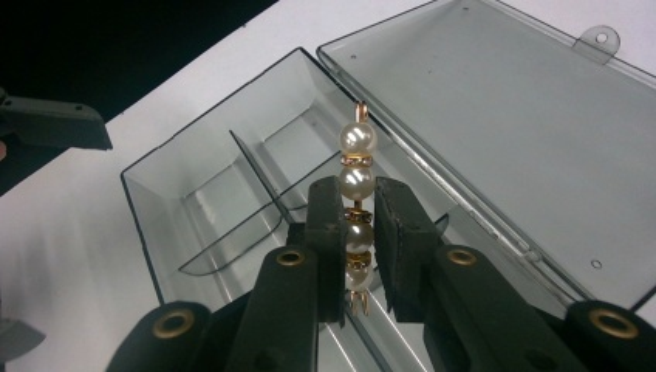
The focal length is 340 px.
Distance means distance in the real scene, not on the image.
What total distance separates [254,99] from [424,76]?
4.14 inches

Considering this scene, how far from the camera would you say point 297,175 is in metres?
0.201

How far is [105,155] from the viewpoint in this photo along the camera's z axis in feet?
0.853

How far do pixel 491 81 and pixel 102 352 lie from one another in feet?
0.879

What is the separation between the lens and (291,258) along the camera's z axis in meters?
0.071

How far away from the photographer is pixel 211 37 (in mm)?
298

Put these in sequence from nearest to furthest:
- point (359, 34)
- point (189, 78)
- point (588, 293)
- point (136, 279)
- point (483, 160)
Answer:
point (588, 293), point (483, 160), point (136, 279), point (359, 34), point (189, 78)

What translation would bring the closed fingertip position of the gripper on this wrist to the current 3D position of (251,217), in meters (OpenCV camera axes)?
(-0.047, 0.010, 0.057)

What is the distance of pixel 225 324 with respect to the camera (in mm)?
58

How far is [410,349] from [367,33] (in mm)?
203

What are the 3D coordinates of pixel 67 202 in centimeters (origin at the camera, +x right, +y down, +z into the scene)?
(-19.4, 1.2, 24.9)

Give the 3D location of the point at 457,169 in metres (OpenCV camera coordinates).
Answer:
(0.068, -0.008, 0.175)

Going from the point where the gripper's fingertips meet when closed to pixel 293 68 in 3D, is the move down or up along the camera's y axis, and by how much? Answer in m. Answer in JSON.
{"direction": "up", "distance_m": 0.073}

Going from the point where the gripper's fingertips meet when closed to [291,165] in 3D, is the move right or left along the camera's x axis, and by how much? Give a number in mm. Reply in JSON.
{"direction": "left", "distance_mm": 31}

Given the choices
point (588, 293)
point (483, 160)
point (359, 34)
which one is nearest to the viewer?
point (588, 293)

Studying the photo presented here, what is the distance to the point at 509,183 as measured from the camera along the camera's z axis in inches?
6.46

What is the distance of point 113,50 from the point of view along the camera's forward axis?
27.1 cm

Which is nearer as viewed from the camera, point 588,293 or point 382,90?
point 588,293

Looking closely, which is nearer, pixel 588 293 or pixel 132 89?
pixel 588 293

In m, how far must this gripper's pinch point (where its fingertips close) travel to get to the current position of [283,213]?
0.071

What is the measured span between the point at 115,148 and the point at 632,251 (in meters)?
0.321

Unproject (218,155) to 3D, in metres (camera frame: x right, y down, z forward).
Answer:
(-0.067, -0.019, 0.209)

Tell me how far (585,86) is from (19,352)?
0.354 metres

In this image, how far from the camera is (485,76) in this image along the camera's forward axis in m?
0.196

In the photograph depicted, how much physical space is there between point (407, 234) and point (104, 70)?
1.000ft

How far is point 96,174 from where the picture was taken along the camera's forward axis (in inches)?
10.00

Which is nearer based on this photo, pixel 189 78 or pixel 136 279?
pixel 136 279
